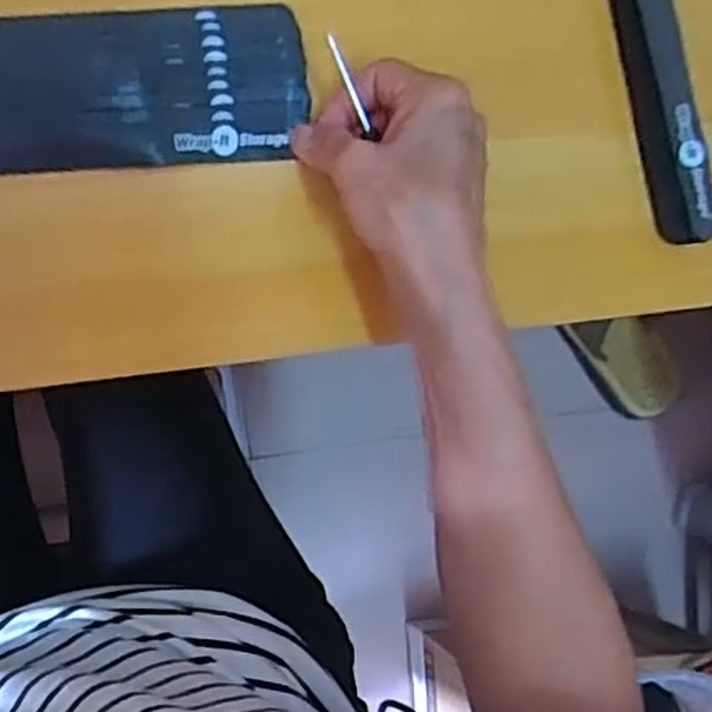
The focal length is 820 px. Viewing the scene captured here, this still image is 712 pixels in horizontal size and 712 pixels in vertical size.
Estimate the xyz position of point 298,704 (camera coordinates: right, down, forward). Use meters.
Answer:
(-0.027, 0.170, 0.381)

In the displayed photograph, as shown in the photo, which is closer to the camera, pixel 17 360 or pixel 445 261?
pixel 445 261

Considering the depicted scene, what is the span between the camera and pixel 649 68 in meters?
0.47

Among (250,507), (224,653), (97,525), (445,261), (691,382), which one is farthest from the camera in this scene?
(691,382)

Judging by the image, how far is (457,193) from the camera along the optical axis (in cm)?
35.1

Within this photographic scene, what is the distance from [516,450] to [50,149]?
26.7 cm

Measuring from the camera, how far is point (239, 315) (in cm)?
42.2

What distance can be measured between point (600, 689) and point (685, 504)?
774 millimetres

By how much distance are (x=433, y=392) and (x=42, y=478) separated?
0.964 feet

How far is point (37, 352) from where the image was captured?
1.323 ft

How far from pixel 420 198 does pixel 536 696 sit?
210 mm

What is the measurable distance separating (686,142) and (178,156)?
0.25 m

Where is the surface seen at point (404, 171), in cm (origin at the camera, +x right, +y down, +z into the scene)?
(1.6, -7.2, 35.5)

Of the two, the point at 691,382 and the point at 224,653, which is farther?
the point at 691,382

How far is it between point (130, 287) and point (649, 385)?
0.76 m

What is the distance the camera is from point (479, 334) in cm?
34.9

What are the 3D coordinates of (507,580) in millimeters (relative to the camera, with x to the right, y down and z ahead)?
(60, 94, 347)

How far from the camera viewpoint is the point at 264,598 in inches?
19.88

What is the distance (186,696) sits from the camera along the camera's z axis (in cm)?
30.9

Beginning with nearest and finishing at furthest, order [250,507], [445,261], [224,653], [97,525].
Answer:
[445,261] < [224,653] < [97,525] < [250,507]

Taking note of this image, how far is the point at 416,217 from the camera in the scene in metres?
0.35

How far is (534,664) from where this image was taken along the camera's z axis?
343 mm

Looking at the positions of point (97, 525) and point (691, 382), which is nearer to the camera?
point (97, 525)
